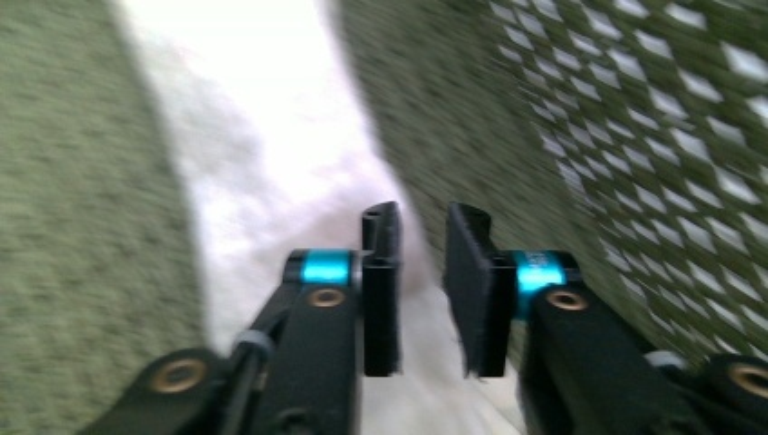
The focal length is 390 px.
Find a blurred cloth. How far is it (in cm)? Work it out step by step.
Pixel: (272, 154)
Edge pixels: (200, 273), (394, 179)
Size in pixels = sqrt((394 - 200)^2 + (273 - 179)^2) = 216 px
True size ≈ 8.2 cm
Distance = focal length * true size / size in pixels = 390 * 8.2 / 216 = 14.8 cm
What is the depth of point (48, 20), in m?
0.151
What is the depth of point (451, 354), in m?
0.149
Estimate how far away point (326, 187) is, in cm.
15.3
